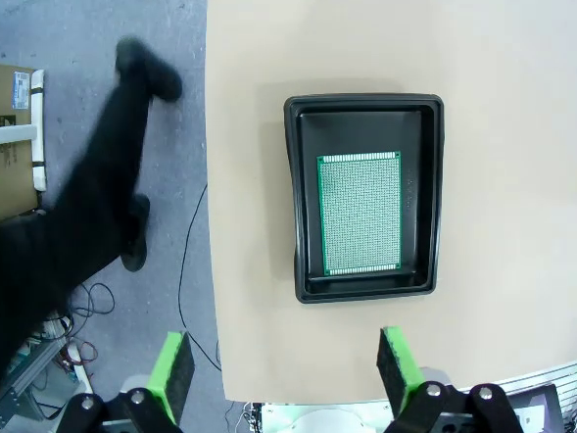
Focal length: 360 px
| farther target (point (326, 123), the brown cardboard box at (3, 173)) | The brown cardboard box at (3, 173). |
